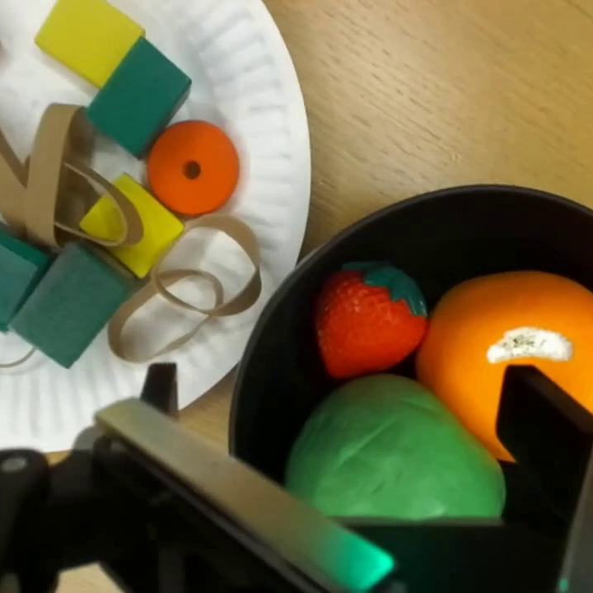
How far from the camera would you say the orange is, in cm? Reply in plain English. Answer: 21 cm from the camera.
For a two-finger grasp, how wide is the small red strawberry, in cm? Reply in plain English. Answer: Looks like 4 cm.
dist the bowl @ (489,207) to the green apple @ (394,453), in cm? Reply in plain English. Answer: ~9 cm
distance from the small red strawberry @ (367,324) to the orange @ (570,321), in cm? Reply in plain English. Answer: Around 7 cm.
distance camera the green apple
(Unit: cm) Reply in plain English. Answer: Roughly 20 cm from the viewpoint.
